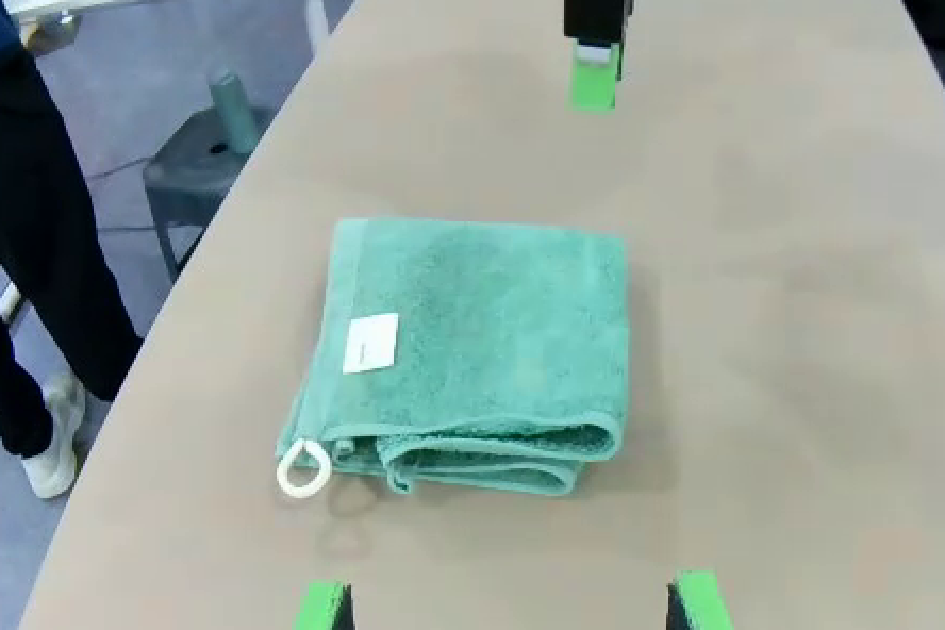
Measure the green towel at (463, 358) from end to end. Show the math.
Real size ≈ 17.4 cm
Edges: (316, 351), (627, 367)
Size in pixels = sqrt((627 - 316)^2 + (367 - 351)^2) = 311 px
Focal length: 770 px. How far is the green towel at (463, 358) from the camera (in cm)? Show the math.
Depth = focal length * real size / size in pixels = 770 * 17.4 / 311 = 43.1 cm
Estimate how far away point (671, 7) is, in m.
0.690
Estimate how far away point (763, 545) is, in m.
0.378
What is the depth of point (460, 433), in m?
0.386
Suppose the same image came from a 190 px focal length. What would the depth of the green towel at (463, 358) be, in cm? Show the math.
Depth = focal length * real size / size in pixels = 190 * 17.4 / 311 = 10.6 cm
